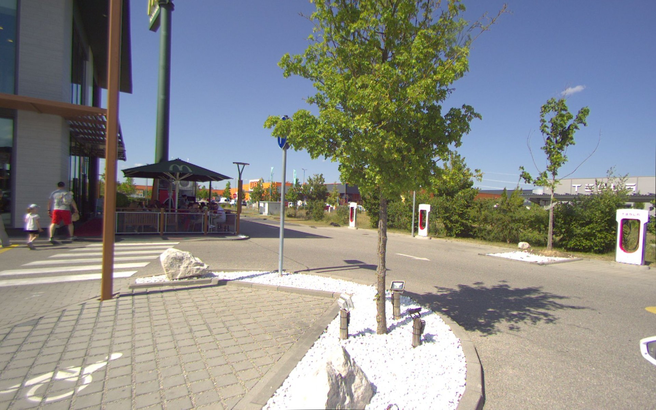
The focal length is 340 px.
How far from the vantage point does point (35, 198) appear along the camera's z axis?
1094 cm

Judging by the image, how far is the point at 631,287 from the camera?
7.22 m

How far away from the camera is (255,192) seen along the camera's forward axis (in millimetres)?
53561

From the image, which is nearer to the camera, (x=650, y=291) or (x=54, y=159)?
(x=650, y=291)

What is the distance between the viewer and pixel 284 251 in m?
9.76

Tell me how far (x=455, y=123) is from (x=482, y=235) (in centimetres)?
1694

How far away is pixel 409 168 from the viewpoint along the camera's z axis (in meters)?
3.19

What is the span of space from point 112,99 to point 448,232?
18718mm

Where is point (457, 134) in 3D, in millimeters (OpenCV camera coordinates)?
(1509, -829, 3994)

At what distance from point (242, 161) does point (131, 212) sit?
4581 millimetres

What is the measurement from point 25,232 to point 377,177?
33.6ft

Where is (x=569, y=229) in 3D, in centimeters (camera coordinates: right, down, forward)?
(1020, 92, 1438)

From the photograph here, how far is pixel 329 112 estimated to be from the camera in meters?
3.16

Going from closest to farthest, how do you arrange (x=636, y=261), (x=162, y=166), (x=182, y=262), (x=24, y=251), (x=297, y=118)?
1. (x=297, y=118)
2. (x=182, y=262)
3. (x=24, y=251)
4. (x=636, y=261)
5. (x=162, y=166)

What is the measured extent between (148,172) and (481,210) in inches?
653

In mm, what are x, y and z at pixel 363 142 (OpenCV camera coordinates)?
(323, -613, 3319)

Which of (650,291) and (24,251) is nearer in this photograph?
(650,291)

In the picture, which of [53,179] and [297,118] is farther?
[53,179]

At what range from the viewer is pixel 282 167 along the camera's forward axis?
256 inches

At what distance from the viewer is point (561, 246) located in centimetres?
1502

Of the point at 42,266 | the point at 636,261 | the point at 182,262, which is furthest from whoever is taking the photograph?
the point at 636,261

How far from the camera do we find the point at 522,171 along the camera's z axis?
47.2 feet

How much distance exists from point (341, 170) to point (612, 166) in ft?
113
